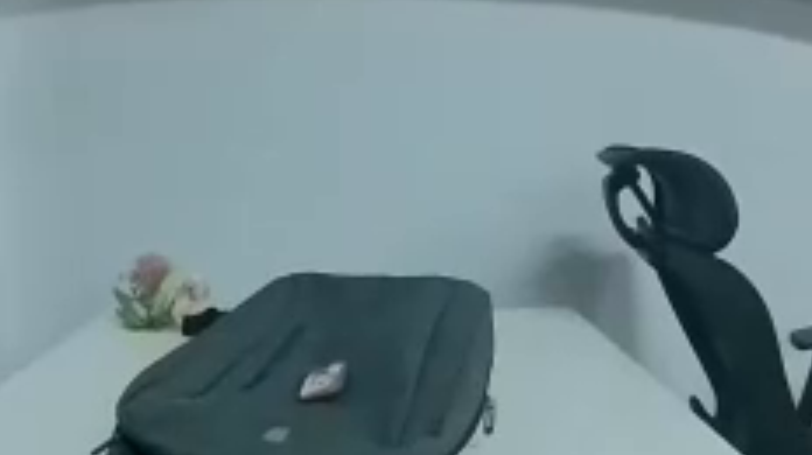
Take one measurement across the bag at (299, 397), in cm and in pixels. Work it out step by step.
True size ~ 31.9 cm
Edges: (117, 424), (488, 370)
Size in pixels = sqrt((488 - 117)**2 + (424 - 370)**2) = 375 px
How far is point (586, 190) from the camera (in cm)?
104.3
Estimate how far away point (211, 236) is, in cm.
101.3
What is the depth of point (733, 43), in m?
1.00
